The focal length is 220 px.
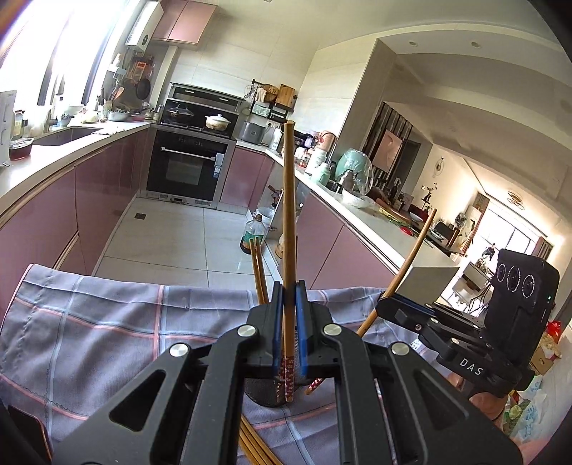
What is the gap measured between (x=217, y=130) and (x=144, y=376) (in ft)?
7.759

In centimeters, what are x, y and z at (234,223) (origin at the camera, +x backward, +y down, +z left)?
(-221.6, -8.3, 54.2)

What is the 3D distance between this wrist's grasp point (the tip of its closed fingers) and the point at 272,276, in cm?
158.9

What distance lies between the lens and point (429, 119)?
2.829 meters

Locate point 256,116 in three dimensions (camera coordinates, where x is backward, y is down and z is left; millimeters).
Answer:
(-2388, -1384, 375)

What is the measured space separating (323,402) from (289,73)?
2.982 metres

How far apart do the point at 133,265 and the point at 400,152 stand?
4271mm

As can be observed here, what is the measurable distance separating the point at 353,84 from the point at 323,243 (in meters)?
1.399

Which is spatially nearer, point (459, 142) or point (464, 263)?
point (459, 142)

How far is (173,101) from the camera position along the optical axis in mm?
1870

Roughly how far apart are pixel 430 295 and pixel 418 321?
101.3cm

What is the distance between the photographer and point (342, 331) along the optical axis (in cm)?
7.8

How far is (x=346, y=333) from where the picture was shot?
0.077 m

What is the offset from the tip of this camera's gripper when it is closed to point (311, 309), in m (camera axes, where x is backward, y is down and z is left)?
(0.034, 0.001, -0.011)

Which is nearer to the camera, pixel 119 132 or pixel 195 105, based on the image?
pixel 119 132

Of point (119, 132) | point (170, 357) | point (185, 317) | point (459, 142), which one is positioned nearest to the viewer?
point (170, 357)

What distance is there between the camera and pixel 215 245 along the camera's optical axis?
1.769 m

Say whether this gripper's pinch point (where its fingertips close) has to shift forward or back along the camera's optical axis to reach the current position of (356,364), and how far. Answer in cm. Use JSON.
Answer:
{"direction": "back", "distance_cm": 7.0}

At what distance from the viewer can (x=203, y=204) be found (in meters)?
2.241

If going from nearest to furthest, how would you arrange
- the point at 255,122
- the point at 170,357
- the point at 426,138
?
the point at 170,357 → the point at 255,122 → the point at 426,138

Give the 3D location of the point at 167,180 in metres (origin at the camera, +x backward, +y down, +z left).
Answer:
(-1.970, -0.521, 1.222)

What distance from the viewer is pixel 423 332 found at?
0.428 ft

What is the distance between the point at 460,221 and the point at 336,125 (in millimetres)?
4972

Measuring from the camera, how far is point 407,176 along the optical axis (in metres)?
3.886

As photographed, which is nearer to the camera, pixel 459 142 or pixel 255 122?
pixel 255 122

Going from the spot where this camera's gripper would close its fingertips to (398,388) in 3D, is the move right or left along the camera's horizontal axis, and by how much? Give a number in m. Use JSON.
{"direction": "right", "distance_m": 0.036}

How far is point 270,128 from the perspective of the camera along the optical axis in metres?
2.484
